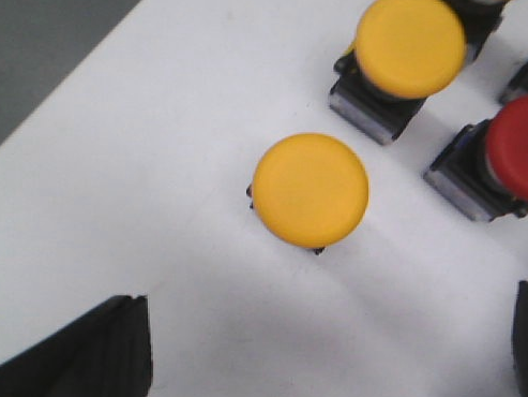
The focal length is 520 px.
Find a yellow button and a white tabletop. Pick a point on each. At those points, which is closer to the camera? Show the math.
Yellow button: at (311, 188), depth ≈ 17.3 cm
White tabletop: at (150, 166), depth ≈ 24.3 cm
Compare the depths: 17.3 < 24.3
Closer: yellow button
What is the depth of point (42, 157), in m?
0.238
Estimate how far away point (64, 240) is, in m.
0.235
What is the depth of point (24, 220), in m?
0.234
